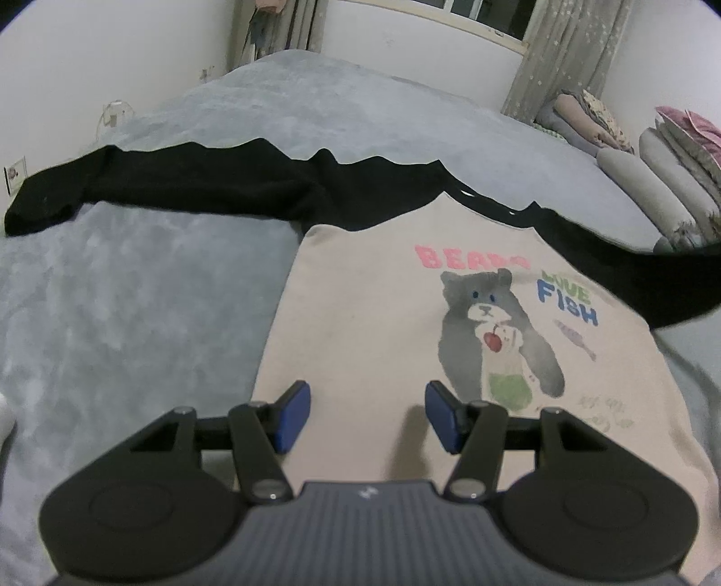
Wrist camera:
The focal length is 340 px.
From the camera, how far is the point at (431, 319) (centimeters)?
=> The depth is 21.8 cm.
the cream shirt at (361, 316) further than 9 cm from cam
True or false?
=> true
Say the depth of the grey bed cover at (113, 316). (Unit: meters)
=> Its depth is about 0.154 m.
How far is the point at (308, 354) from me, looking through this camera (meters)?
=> The depth is 0.175 m.
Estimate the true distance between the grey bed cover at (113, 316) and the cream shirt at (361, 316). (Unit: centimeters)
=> Around 15.1 cm, point to point.
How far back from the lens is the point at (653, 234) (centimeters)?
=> Roughly 69.5 cm from the viewpoint.
